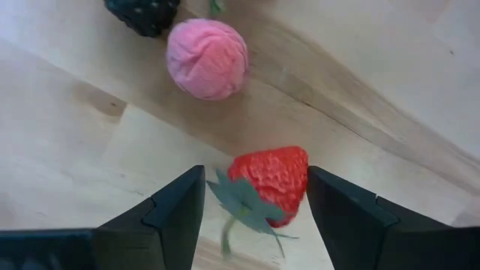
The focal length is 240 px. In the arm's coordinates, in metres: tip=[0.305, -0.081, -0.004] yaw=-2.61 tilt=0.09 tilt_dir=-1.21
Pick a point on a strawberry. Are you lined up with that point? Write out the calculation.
Strawberry: pixel (271, 184)
Where the gripper would land: (263, 177)
Error right in the image ≈ 0.002 m
Error up in the image ≈ 0.001 m
Image right, in the arm's axes = (cos(yaw), sin(yaw)) = (cos(-2.61), sin(-2.61)) = (-0.862, -0.507)
Image up, in the arm's axes = (-sin(yaw), cos(yaw)) = (0.507, -0.862)
Move = error right × image right + error up × image up = 0.002 × (-0.862, -0.507) + 0.001 × (0.507, -0.862) = (-0.001, -0.002) m
New position = tip + move = (0.305, -0.081) + (-0.001, -0.002) = (0.304, -0.083) m
Length of the move = √((-0.001)² + (-0.002)²) = 0.002 m
Lined up (within 0.02 m)? 0.002 < 0.02, so yes
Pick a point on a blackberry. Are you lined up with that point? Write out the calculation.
Blackberry: pixel (142, 11)
Where the gripper would land: (263, 177)
Error right in the image ≈ -0.041 m
Error up in the image ≈ 0.064 m
Image right, in the arm's axes = (cos(yaw), sin(yaw)) = (cos(-2.61), sin(-2.61)) = (-0.862, -0.507)
Image up, in the arm's axes = (-sin(yaw), cos(yaw)) = (0.507, -0.862)
Move = error right × image right + error up × image up = -0.041 × (-0.862, -0.507) + 0.064 × (0.507, -0.862) = (0.068, -0.034) m
New position = tip + move = (0.305, -0.081) + (0.068, -0.034) = (0.373, -0.115) m
Length of the move = √(0.068² + (-0.034)²) = 0.076 m
Lined up (within 0.02 m)? 0.076 ≥ 0.02, so no
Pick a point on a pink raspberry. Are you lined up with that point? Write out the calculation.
Pink raspberry: pixel (206, 58)
Where the gripper would land: (263, 177)
Error right in the image ≈ -0.021 m
Error up in the image ≈ 0.049 m
Image right, in the arm's axes = (cos(yaw), sin(yaw)) = (cos(-2.61), sin(-2.61)) = (-0.862, -0.507)
Image up, in the arm's axes = (-sin(yaw), cos(yaw)) = (0.507, -0.862)
Move = error right × image right + error up × image up = -0.021 × (-0.862, -0.507) + 0.049 × (0.507, -0.862) = (0.043, -0.032) m
New position = tip + move = (0.305, -0.081) + (0.043, -0.032) = (0.348, -0.113) m
Length of the move = √(0.043² + (-0.032)²) = 0.054 m
Lined up (within 0.02 m)? 0.054 ≥ 0.02, so no
